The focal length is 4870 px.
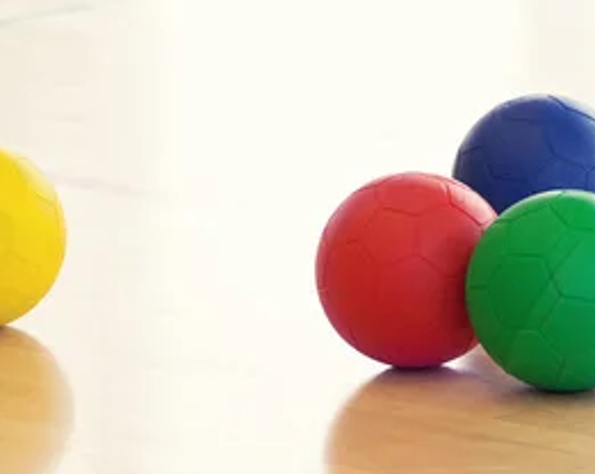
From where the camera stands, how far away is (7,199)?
863 centimetres

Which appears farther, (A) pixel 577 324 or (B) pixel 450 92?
(B) pixel 450 92

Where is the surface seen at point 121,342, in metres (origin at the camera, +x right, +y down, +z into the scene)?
(-0.31, 0.19, 8.55)

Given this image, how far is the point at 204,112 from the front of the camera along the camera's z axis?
11.5 meters

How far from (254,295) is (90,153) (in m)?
1.85

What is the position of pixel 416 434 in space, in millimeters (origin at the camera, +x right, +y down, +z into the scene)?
(187, 312, 7696)

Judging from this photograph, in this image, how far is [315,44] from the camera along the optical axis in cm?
1302

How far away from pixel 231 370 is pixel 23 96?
362 cm

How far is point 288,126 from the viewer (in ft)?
37.3

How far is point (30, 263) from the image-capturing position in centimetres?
855

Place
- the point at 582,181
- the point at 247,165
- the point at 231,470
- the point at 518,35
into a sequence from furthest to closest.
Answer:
the point at 518,35, the point at 247,165, the point at 582,181, the point at 231,470

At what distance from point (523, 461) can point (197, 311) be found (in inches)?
60.5

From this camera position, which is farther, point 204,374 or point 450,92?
point 450,92

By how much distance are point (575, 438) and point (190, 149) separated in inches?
134

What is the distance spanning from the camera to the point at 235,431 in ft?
25.4

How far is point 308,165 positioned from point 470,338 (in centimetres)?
253

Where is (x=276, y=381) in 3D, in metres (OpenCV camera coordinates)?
(-0.03, 0.24, 8.19)

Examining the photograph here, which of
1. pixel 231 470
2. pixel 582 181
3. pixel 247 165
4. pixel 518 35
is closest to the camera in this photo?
pixel 231 470

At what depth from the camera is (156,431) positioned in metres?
7.76

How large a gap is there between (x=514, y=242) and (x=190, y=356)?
28.3 inches

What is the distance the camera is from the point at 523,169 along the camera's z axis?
9078 millimetres

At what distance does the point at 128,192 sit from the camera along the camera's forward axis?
1027 cm

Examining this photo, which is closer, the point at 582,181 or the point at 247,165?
the point at 582,181
